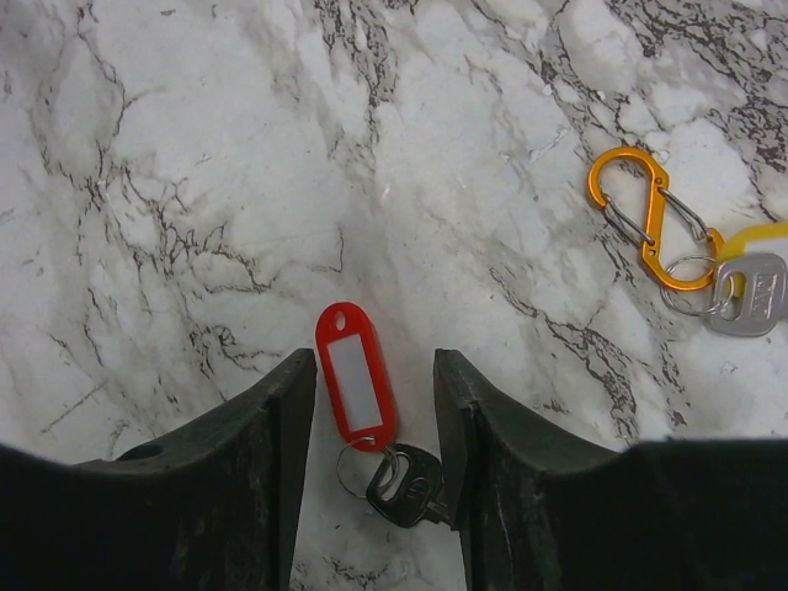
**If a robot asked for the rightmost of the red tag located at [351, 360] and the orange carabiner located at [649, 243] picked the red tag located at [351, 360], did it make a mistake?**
yes

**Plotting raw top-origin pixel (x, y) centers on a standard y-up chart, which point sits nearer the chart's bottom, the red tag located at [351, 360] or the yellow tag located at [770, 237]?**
the yellow tag

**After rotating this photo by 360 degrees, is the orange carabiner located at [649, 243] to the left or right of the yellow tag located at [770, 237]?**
left

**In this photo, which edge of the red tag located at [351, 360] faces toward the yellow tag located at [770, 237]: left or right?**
right

